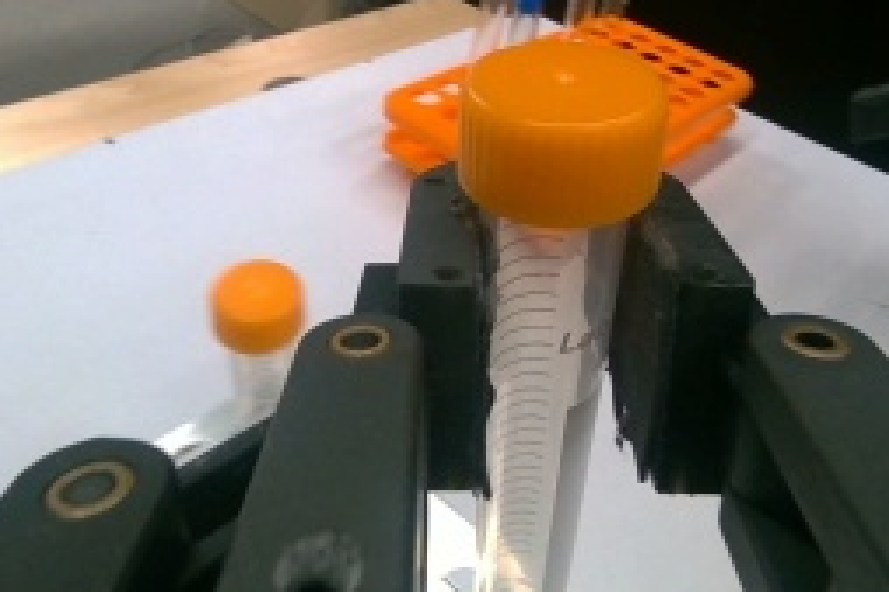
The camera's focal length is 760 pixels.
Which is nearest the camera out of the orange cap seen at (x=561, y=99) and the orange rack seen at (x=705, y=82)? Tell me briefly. Closer: the orange cap
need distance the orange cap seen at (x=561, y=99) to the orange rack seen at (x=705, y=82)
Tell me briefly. Estimated: 45.4 cm.
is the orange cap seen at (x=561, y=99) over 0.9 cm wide yes
